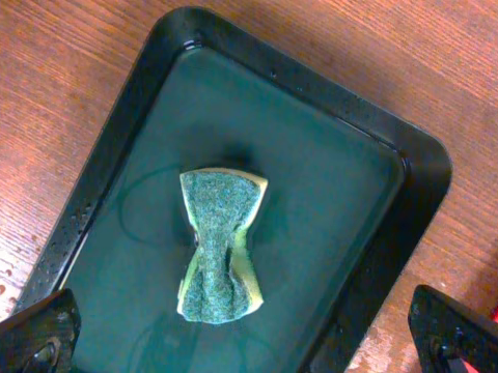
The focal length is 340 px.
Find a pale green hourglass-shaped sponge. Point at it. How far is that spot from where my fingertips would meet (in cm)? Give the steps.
Where the fingertips would meet: at (243, 306), depth ≈ 9.5 cm
Pale green hourglass-shaped sponge: at (219, 295), depth ≈ 20.6 cm
Forward = object depth - fingertip depth = 20.6 - 9.5 = 11.1 cm
Right of the fingertips ≈ -1.6 cm
Down from the fingertips ≈ 3.3 cm
Straight-line distance = √(forward² + right² + down²) = √(11.1² + (-1.6)² + 3.3²) = 11.7 cm
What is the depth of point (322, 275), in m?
0.236
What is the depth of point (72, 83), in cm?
22.2
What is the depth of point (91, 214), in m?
0.218
